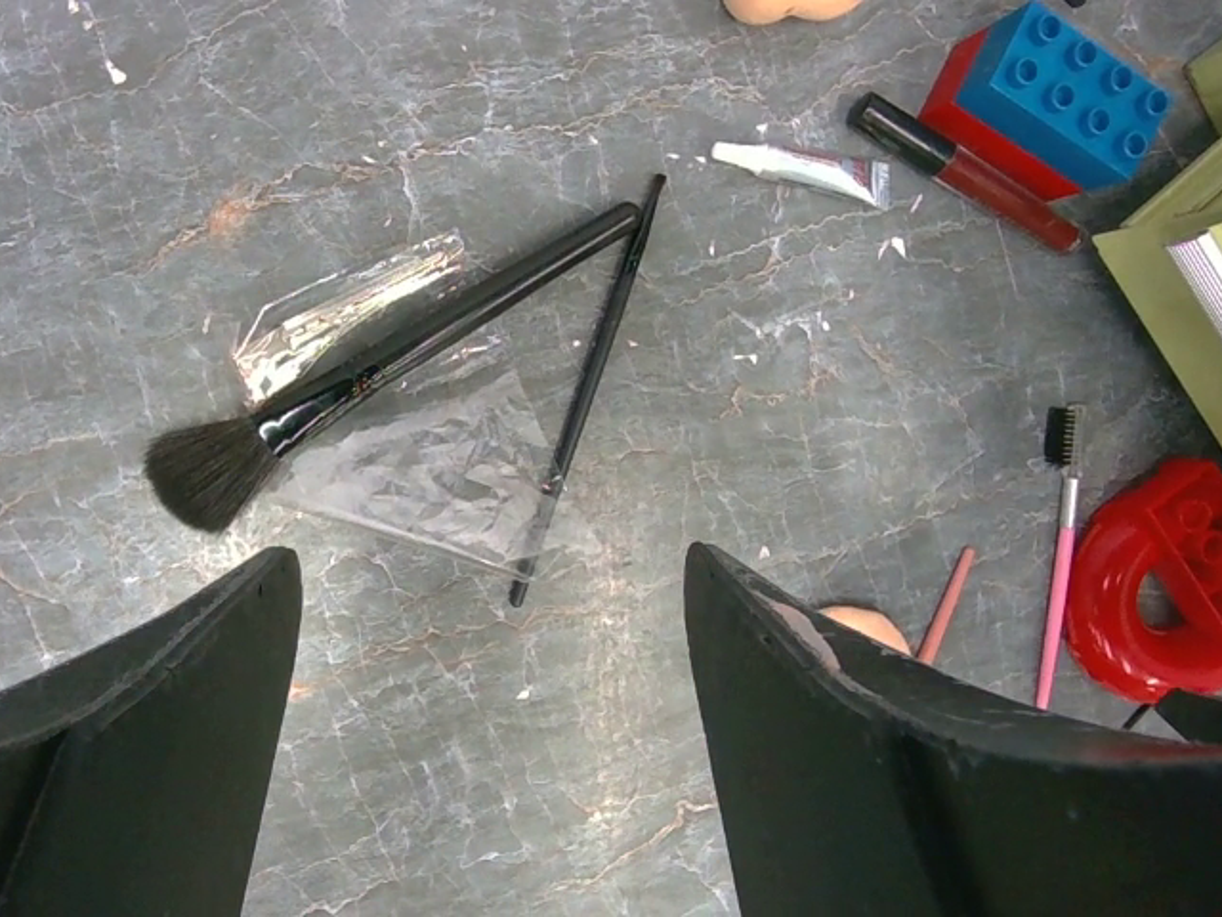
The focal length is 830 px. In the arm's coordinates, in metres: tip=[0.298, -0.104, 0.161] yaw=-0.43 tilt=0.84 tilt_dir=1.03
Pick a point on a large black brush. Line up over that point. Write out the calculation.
Large black brush: at (214, 459)
Spot straight below the gripper: (438, 492)
Gap right in the image ~ -0.074 m
Gap up in the image ~ 0.013 m
Image right, in the arm's axes = (cos(yaw), sin(yaw)) = (cos(-0.43), sin(-0.43)) = (0.909, -0.417)
Image up, in the arm's axes = (-sin(yaw), cos(yaw)) = (0.417, 0.909)
Move = gap right * image right + gap up * image up = -0.074 * (0.909, -0.417) + 0.013 * (0.417, 0.909) = (-0.062, 0.043) m
New position = tip + move = (0.298, -0.104) + (-0.062, 0.043) = (0.236, -0.061) m
Length of the move = sqrt((-0.062)**2 + 0.043**2) = 0.075 m
Lined up before moving (within 0.02 m)? 0.075 >= 0.02, so no
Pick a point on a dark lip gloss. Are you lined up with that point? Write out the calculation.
Dark lip gloss: at (877, 119)
Spot straight below the gripper: (438, 492)
Gap right in the image ~ 0.158 m
Gap up in the image ~ 0.134 m
Image right, in the arm's axes = (cos(yaw), sin(yaw)) = (cos(-0.43), sin(-0.43)) = (0.909, -0.417)
Image up, in the arm's axes = (-sin(yaw), cos(yaw)) = (0.417, 0.909)
Move = gap right * image right + gap up * image up = 0.158 * (0.909, -0.417) + 0.134 * (0.417, 0.909) = (0.200, 0.056) m
New position = tip + move = (0.298, -0.104) + (0.200, 0.056) = (0.498, -0.048) m
Length of the move = sqrt(0.200**2 + 0.056**2) = 0.208 m
Lined up (within 0.02 m)? 0.208 >= 0.02, so no
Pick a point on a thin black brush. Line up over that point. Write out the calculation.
Thin black brush: at (613, 314)
Spot straight below the gripper: (438, 492)
Gap right in the image ~ 0.063 m
Gap up in the image ~ 0.064 m
Image right, in the arm's axes = (cos(yaw), sin(yaw)) = (cos(-0.43), sin(-0.43)) = (0.909, -0.417)
Image up, in the arm's axes = (-sin(yaw), cos(yaw)) = (0.417, 0.909)
Move = gap right * image right + gap up * image up = 0.063 * (0.909, -0.417) + 0.064 * (0.417, 0.909) = (0.084, 0.032) m
New position = tip + move = (0.298, -0.104) + (0.084, 0.032) = (0.382, -0.072) m
Length of the move = sqrt(0.084**2 + 0.032**2) = 0.090 m
Lined up before moving (within 0.02 m)? 0.090 >= 0.02, so no
